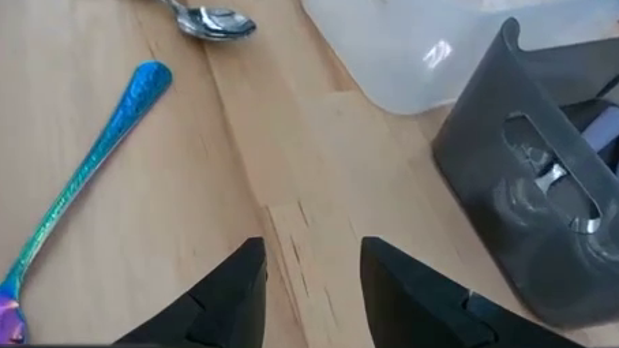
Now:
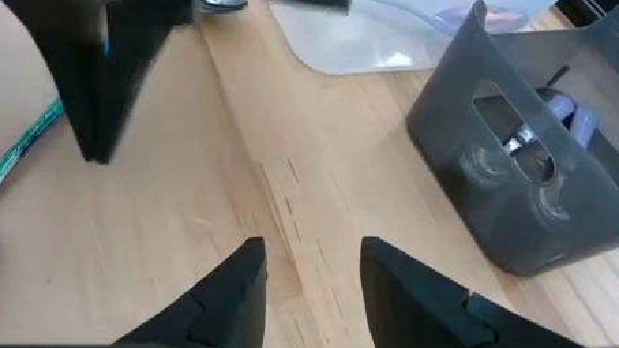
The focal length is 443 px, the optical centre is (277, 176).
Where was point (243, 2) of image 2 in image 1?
[250, 25]
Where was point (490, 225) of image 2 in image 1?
[526, 271]
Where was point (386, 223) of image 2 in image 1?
hidden
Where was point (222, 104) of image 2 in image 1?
[227, 140]
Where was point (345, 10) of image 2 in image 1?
moved
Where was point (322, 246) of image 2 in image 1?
[332, 299]
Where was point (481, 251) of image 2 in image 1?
[517, 298]
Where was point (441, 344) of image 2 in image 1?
on the gripper
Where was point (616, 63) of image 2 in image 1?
out of view
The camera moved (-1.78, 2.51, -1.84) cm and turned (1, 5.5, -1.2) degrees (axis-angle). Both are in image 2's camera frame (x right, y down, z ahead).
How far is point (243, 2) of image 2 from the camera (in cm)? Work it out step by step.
Same point in image 1: (250, 25)
Lens distortion: small
Corrected for the turn = (250, 25) rotated by (-1, -5.5, 1.2) degrees = (210, 31)
Shift in x = 210 - 243 = -33 px
Pixels from centre = 210 - 277 = -67 px
Depth = (focal length · move right - pixels from centre · move ahead) / shift = (443 · (-1.78) - (-67) · (-1.84)) / (-33) = (-788.54 - 123.28) / (-33) = -911.82 / (-33) = 27.6 cm
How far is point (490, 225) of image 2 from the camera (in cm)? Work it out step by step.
Same point in image 1: (526, 271)
Lens distortion: small
Corrected for the turn = (526, 271) rotated by (-1, -5.5, 1.2) degrees = (472, 279)
Shift in y = 279 - 225 = 54 px
Pixels from centre = 279 - 176 = 103 px
Depth = (focal length · move down - pixels from centre · move ahead) / shift = (443 · 2.51 - 103 · (-1.84)) / 54 = (1111.93 - (-189.52)) / 54 = 1301.45 / 54 = 24.1 cm
